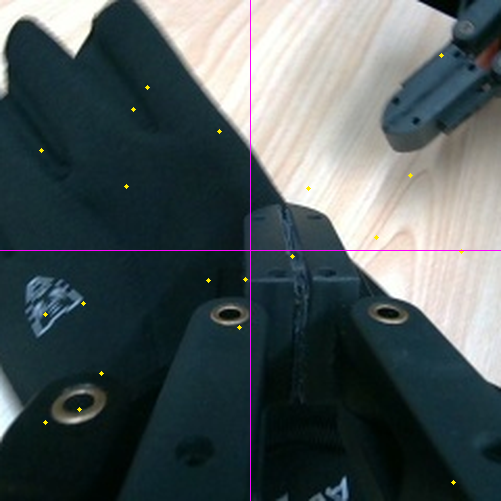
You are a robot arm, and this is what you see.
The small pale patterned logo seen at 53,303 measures 1.5 centimetres across.
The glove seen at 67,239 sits 15.5 centimetres from the camera.
